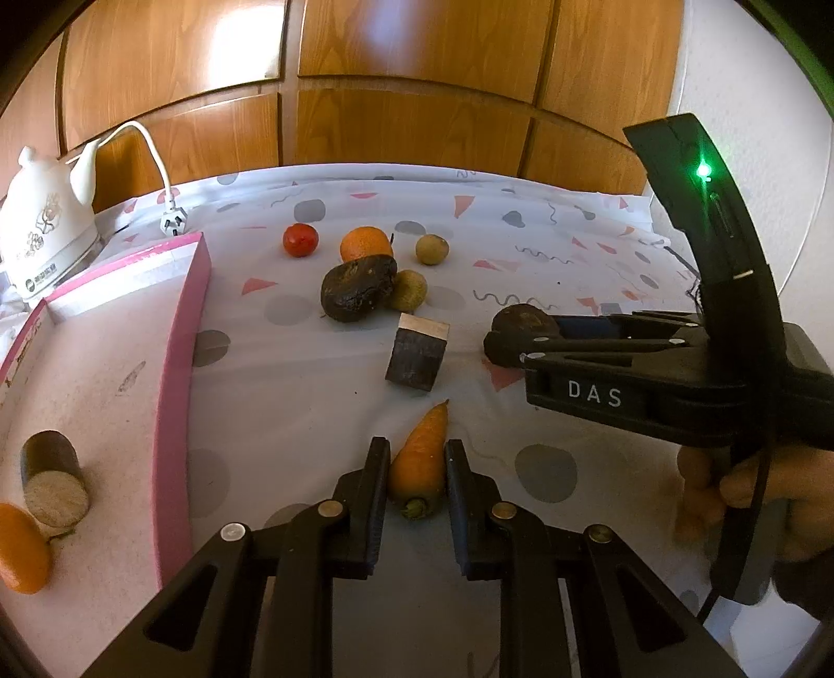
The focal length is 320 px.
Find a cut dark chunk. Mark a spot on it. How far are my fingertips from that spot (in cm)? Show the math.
Where the fingertips would meet: pixel (413, 446), depth ≈ 13.1 cm
Cut dark chunk: pixel (417, 353), depth ≈ 13.6 cm
Ahead = object depth - fingertip depth = 13.6 - 13.1 = 0.5 cm
Right of the fingertips ≈ 0.1 cm
Down from the fingertips ≈ -3.9 cm
Distance = √(ahead² + right² + down²) = √(0.5² + 0.1² + (-3.9)²) = 3.9 cm
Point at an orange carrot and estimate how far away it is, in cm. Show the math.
Position in the image: (421, 464)
Edges: (395, 457), (444, 460)
Size in the image = √((444 - 395)² + (460 - 457)²) = 49 px
Physical size ≈ 1.8 cm
Distance from the camera = focal length · physical size / size in the image = 320 · 1.8 / 49 = 11.8 cm
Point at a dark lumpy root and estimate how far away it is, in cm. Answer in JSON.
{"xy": [356, 287], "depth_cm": 16.8}
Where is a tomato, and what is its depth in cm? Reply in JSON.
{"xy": [301, 239], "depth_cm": 22.2}
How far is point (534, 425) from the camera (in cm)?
14.7
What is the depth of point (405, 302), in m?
0.188
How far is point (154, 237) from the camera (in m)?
0.249
